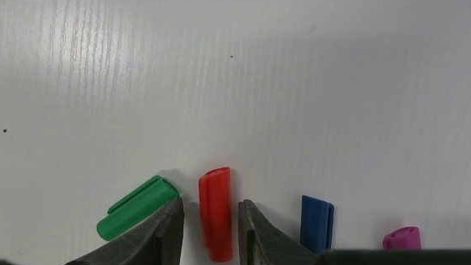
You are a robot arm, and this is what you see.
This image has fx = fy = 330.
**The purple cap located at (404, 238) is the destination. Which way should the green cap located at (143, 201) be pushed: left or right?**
right

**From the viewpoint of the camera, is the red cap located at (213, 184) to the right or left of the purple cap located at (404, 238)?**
left

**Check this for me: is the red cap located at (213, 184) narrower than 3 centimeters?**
yes

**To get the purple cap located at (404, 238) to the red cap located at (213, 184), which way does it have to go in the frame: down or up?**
up

